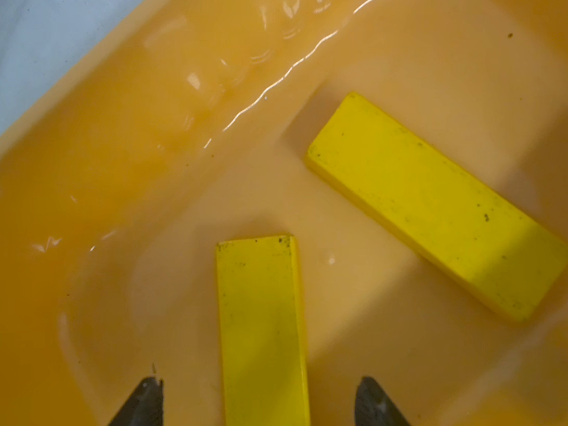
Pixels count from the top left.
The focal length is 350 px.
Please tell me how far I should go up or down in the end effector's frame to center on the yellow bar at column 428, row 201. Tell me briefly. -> Go 0.032 m up.
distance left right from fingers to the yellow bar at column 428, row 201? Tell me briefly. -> Close to 0.061 m right.
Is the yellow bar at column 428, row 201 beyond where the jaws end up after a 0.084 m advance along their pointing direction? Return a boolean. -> False
